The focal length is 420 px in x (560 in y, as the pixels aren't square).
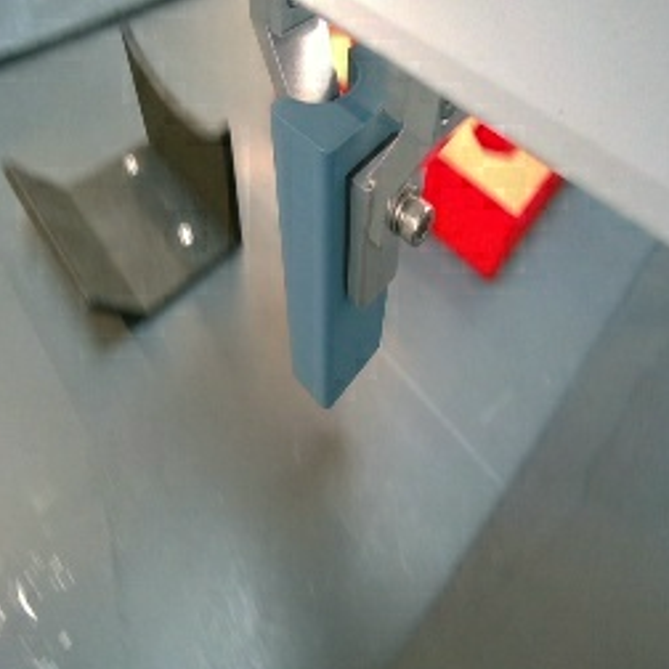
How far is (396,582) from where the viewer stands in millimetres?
207

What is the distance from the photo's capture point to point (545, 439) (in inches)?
9.26

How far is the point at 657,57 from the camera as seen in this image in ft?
0.178

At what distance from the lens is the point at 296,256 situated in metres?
0.145

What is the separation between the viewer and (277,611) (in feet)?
0.648

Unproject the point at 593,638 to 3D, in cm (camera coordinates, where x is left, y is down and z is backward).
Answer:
(-9.3, 8.2, -14.9)

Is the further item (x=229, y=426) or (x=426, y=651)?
(x=229, y=426)

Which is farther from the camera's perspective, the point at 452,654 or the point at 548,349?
the point at 548,349

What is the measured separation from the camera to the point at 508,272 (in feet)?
1.009

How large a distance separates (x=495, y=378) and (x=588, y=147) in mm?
216

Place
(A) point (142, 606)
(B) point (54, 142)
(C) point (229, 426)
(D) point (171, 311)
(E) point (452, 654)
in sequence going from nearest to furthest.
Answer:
(E) point (452, 654)
(A) point (142, 606)
(C) point (229, 426)
(D) point (171, 311)
(B) point (54, 142)

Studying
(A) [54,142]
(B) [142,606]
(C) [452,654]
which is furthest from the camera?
(A) [54,142]

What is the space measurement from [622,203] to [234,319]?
9.26 inches

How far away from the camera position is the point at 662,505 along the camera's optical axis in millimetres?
171

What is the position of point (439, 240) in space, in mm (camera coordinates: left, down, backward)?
(-80, -54, -316)

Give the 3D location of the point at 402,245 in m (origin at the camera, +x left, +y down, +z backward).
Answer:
(-0.051, -0.050, -0.312)

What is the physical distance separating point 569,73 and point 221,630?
8.14 inches

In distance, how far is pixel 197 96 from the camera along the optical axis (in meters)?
0.380

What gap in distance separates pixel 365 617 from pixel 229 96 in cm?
34.4

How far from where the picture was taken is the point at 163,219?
0.298 m

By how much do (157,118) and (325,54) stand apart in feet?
0.713

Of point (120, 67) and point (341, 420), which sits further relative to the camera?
point (120, 67)

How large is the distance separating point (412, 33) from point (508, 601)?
0.173 m
